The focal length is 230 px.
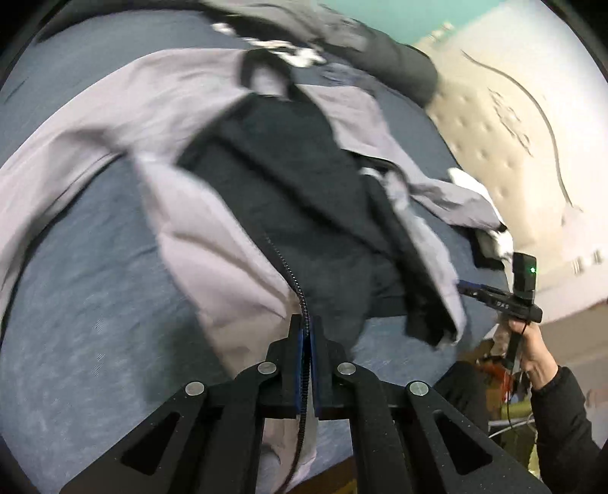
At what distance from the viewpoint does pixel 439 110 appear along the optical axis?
0.873 m

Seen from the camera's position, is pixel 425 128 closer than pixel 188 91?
No

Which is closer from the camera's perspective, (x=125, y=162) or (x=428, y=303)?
(x=125, y=162)

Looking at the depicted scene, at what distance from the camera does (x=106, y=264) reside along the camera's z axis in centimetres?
16.1

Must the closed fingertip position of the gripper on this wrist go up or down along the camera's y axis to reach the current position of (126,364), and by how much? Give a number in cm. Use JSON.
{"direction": "down", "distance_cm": 5.9}

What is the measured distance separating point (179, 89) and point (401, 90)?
3.427 feet

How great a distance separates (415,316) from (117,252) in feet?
1.368

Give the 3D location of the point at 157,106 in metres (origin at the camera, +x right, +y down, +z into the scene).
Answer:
(-0.180, -0.184, 0.198)

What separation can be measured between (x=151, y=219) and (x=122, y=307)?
0.092 m

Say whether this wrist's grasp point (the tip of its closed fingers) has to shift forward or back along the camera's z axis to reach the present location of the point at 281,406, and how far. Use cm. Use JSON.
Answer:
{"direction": "back", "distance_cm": 7.3}

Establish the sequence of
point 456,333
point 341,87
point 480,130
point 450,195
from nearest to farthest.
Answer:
point 456,333, point 341,87, point 450,195, point 480,130

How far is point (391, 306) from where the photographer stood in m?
0.323

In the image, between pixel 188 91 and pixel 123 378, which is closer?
pixel 123 378

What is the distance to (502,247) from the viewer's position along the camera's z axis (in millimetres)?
490

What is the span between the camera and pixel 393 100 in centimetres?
77.2

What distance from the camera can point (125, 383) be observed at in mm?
136

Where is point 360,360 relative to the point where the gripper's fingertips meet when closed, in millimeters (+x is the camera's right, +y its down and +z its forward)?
(71, 97, 142)

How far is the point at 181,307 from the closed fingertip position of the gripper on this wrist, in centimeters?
13.0

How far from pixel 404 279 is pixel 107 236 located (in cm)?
37.7

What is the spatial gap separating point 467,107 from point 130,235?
4.283 feet

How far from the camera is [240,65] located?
1.046 feet

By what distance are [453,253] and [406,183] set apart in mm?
239

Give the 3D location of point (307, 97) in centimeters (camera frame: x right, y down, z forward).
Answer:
(0.6, -32.2, 39.1)

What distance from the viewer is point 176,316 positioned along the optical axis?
18.7 cm

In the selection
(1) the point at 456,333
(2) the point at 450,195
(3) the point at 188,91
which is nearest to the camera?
(3) the point at 188,91

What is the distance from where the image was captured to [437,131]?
0.909 m

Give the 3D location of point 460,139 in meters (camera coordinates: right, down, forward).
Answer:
(0.742, -0.564, 0.826)
